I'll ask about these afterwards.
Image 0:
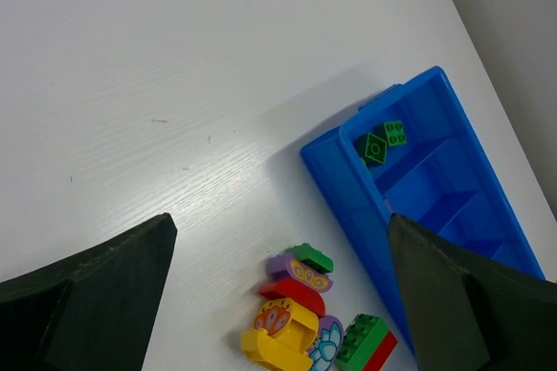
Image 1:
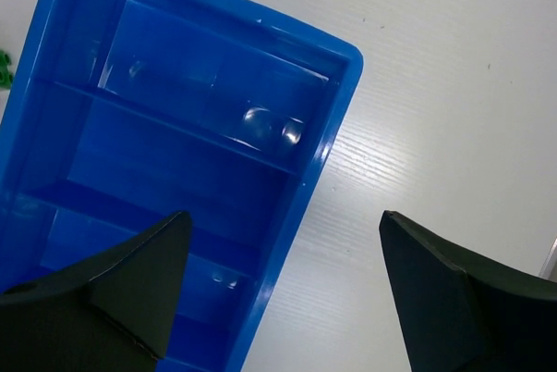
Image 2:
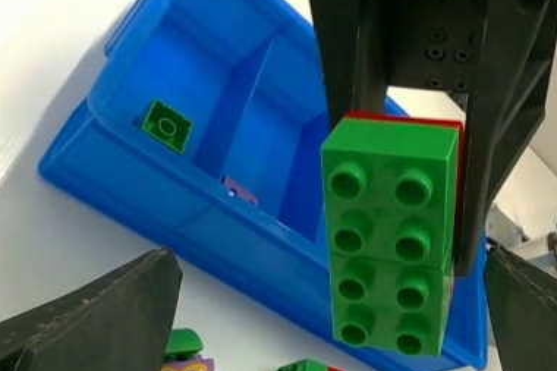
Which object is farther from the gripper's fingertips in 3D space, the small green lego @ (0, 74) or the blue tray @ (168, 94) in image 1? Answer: The small green lego
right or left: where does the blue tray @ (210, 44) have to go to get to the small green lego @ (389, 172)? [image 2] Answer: Right
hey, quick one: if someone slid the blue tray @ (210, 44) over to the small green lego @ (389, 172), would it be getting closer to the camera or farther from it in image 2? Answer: Closer
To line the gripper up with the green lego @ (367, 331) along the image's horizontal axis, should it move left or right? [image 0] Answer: Right
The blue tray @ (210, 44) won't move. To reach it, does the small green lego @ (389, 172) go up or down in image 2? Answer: Up
